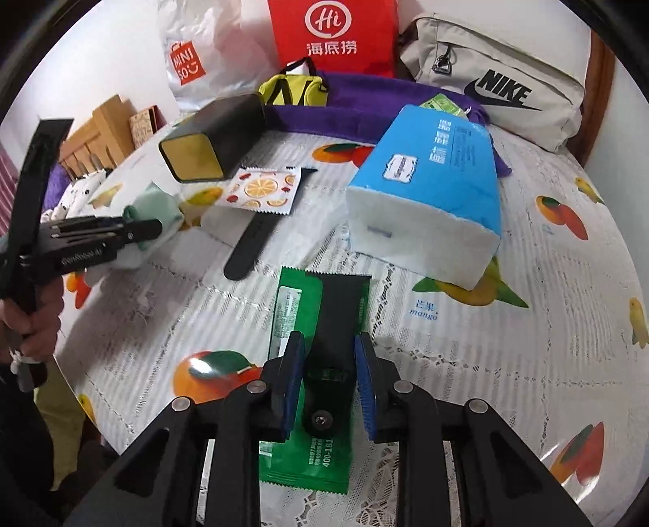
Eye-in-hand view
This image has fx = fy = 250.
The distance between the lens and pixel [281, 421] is 0.066 m.
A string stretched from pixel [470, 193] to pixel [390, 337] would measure 0.092 m.
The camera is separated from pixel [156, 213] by 0.190 m.
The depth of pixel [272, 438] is 0.064 m.
